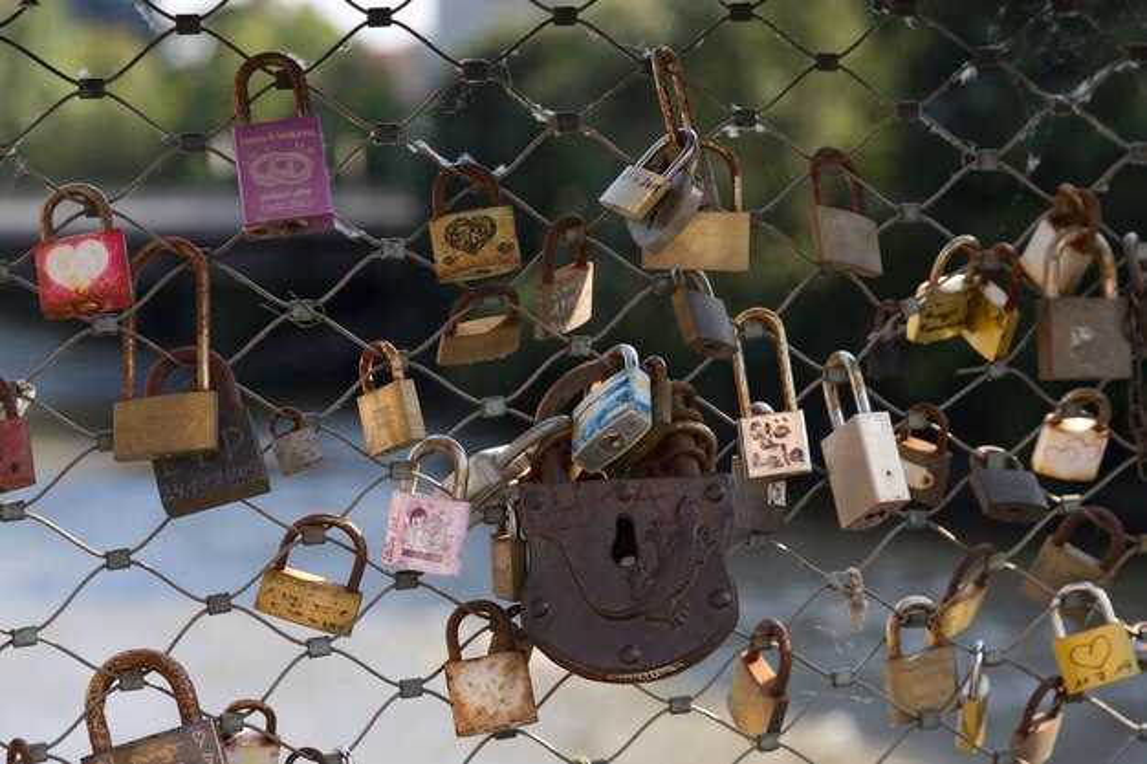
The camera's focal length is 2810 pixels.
Query: Looking at this photo, what's the depth of the padlock @ (173, 407) in centimetres? Digits only.
Result: 109.9
Query: Looking at this photo, what's the depth of the pink padlock @ (281, 158) in centimetres? Digits only.
Result: 110.2
Query: Looking at this photo, what's the depth of the padlock shackle @ (200, 312) in centimetres? Digits only.
Result: 112.3
Query: Looking at this photo, what's the depth of the spot at (633, 480) in centimetres? Digits only.
Result: 112.9
Query: Looking at this photo, what's the depth of the spot at (541, 634) in centimetres? Digits only.
Result: 112.9
Query: Looking at this photo, what's the depth of the spot at (1085, 226) in centimetres? Digits only.
Result: 123.6
Query: i need the depth for the spot at (453, 244)
Report lengths in centimetres. Digits only.
Result: 115.3
